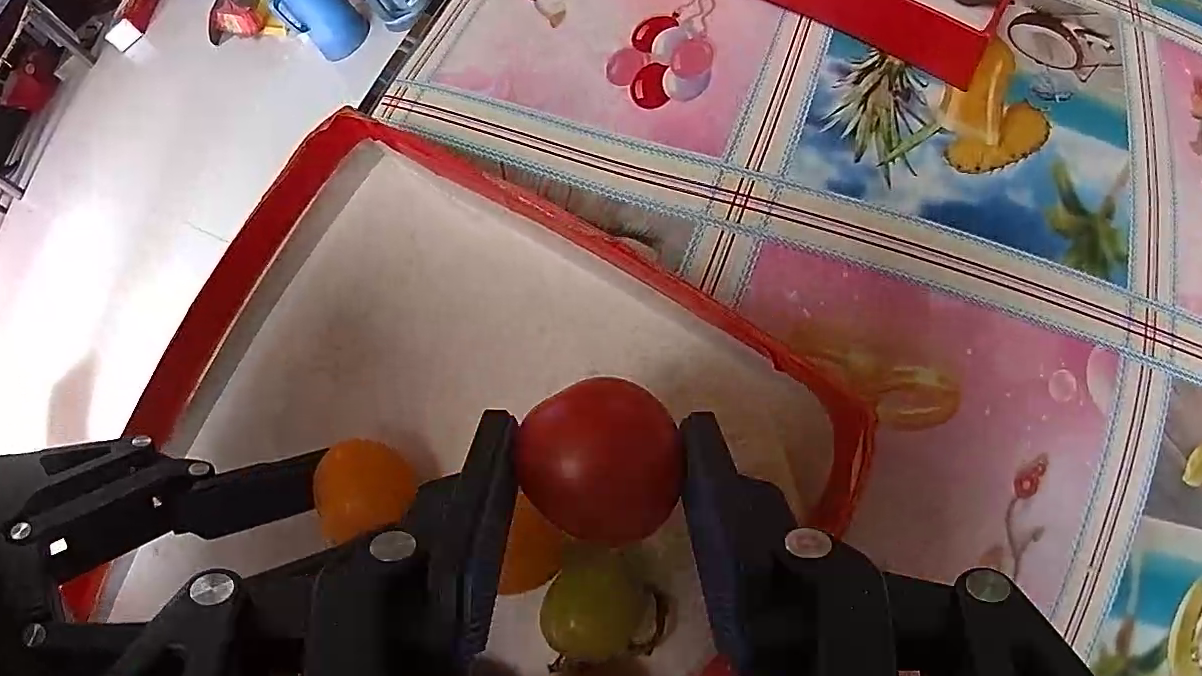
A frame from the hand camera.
Which object has less sideways clearance from the picture's right border, the tomato at (597, 455) or the orange at (364, 487)? the tomato
A card covers exactly one half of the image, right or left. Which half must it be if the orange at (364, 487) is showing? right
